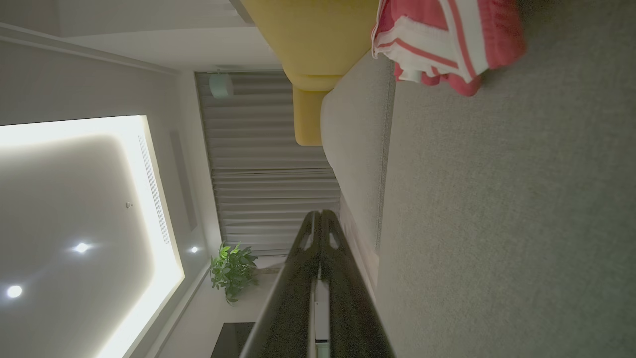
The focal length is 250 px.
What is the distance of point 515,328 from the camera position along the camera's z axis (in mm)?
140

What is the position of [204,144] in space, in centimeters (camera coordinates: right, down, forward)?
(-165.1, -78.4, 355.1)

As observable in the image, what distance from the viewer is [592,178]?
3.96 inches

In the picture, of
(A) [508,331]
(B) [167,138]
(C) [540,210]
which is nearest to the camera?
(C) [540,210]

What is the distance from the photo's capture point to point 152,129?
283.5cm

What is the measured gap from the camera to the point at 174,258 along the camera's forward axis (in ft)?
10.96

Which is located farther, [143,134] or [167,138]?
[167,138]

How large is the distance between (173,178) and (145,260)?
1.09 metres

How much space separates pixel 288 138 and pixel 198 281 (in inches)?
101.02

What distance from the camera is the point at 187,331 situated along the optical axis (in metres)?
2.89

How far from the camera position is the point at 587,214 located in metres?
0.10

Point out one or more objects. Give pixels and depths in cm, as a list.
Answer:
- garment [447, 35]: 12.9 cm

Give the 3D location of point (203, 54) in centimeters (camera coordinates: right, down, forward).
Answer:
(-108.2, -135.9, 228.1)

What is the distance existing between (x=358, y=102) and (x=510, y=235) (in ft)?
1.90

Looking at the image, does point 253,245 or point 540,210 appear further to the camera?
point 253,245

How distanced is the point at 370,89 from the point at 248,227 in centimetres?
381.5

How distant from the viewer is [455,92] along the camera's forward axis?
19.3 centimetres

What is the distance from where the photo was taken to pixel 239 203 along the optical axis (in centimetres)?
393.1
